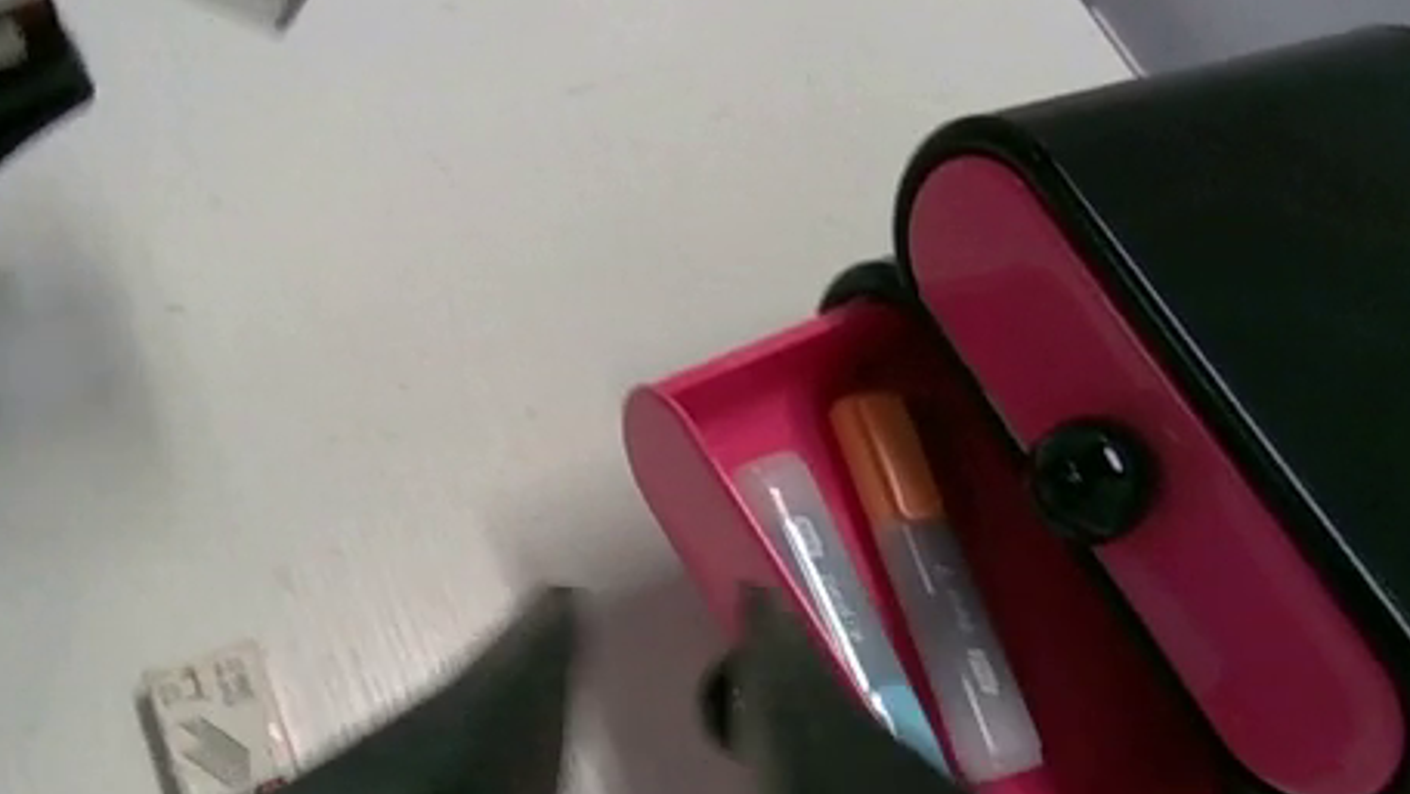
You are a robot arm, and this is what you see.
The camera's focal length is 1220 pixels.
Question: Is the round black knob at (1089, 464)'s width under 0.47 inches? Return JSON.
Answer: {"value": false}

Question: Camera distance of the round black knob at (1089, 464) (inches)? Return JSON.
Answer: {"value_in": 10.8}

